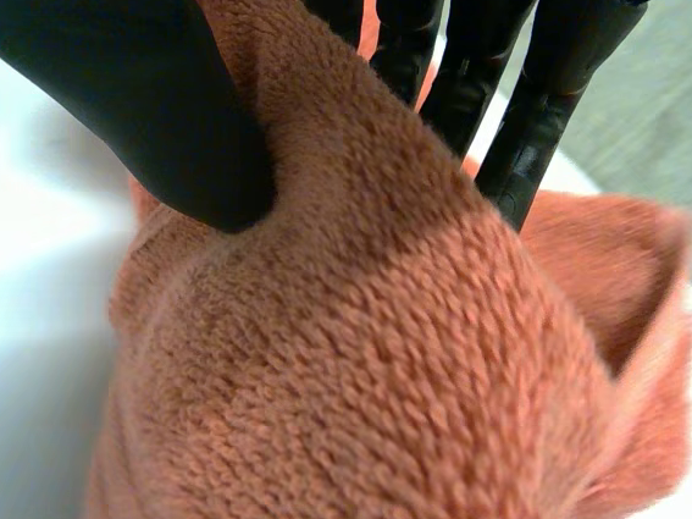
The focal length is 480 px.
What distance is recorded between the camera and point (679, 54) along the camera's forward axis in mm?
590

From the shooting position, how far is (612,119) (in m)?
0.65

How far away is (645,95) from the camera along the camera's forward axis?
0.62 meters

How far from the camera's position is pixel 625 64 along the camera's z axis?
24.73 inches

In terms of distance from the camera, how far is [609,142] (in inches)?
25.66

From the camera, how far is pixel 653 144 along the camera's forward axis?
619 mm

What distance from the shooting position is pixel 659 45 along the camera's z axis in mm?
601

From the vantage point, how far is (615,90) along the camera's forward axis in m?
0.64

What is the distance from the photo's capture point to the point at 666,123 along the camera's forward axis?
1.990 feet
